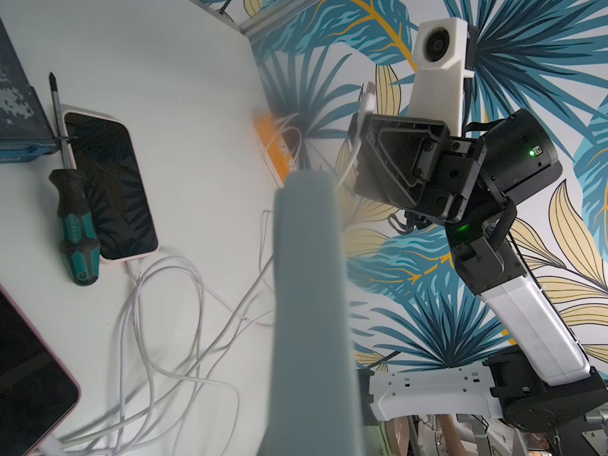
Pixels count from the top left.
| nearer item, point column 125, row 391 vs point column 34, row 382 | point column 34, row 382 |
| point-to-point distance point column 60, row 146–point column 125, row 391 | 9 inches |
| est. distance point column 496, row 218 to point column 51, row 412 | 17 inches |
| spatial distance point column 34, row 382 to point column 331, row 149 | 27 inches |
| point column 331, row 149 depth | 31 inches |
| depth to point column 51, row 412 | 9 inches |
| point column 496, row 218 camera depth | 12 inches |
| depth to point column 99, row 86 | 14 inches |
